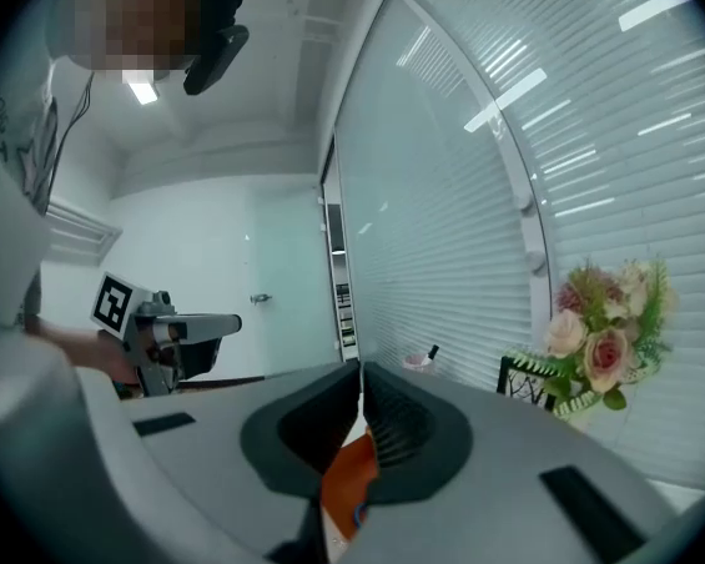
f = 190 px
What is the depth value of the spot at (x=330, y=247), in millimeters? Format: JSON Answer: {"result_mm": 2235}
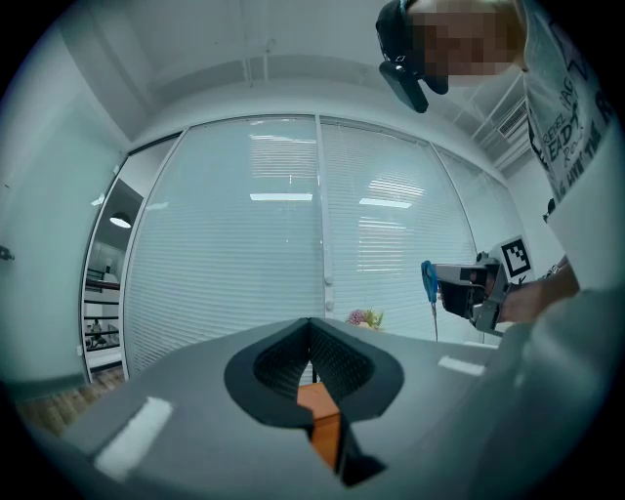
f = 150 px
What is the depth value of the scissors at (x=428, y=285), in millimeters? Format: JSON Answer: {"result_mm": 225}
